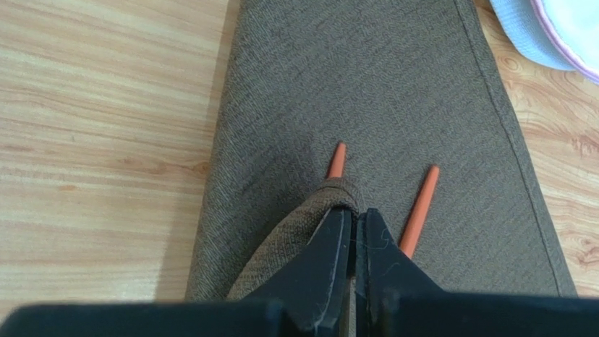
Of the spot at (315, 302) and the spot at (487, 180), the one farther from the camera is the spot at (487, 180).
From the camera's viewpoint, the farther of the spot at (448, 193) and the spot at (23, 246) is the spot at (448, 193).
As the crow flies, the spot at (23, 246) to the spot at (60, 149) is 34 millimetres.
